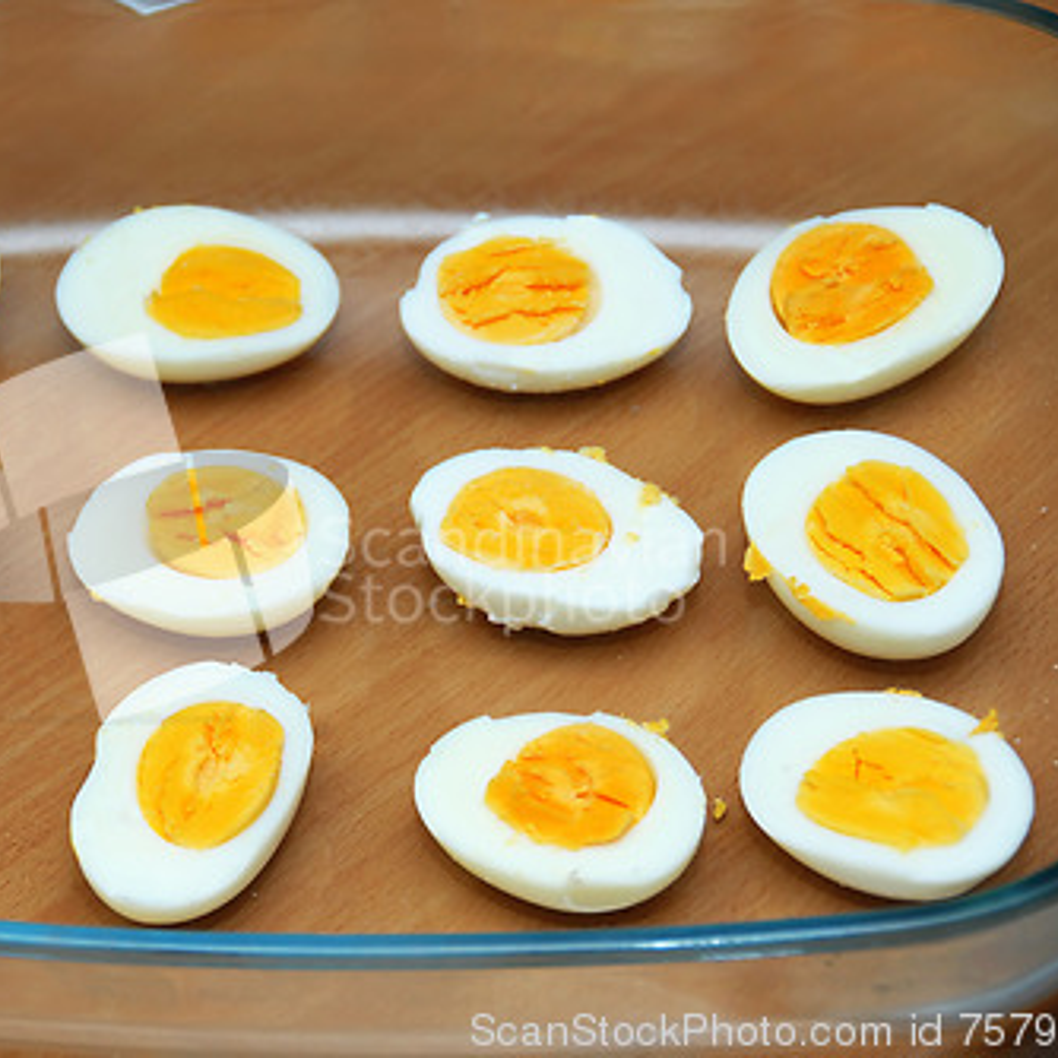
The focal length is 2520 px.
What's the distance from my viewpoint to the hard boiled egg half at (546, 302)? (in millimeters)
481 mm
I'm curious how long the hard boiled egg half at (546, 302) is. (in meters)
0.055 m
